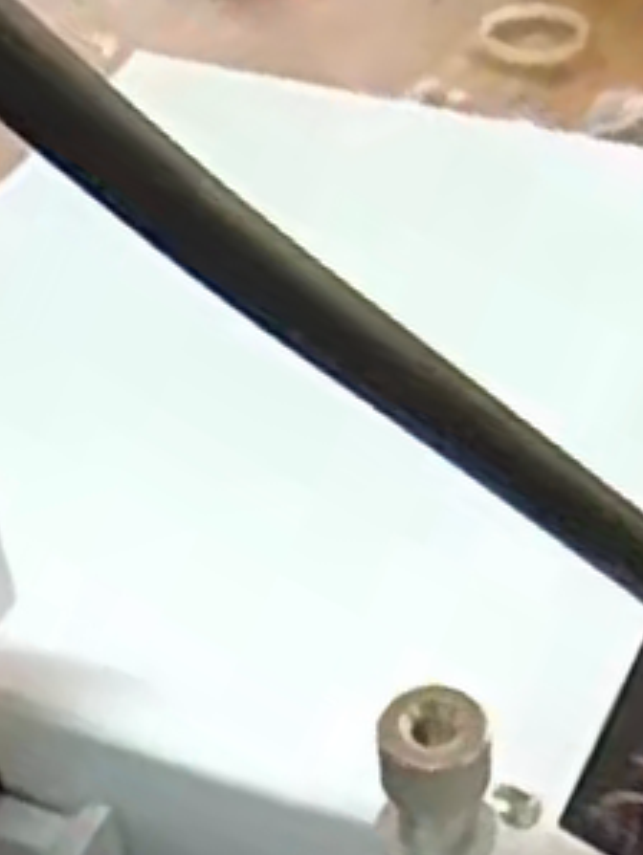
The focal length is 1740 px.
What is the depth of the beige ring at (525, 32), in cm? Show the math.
Edge pixels: (475, 36), (590, 36)
Physical size ≈ 9.4 cm
Apparent size = 590 - 475 = 115 px
Distance = focal length * physical size / apparent size = 1740 * 9.4 / 115 = 142.2 cm
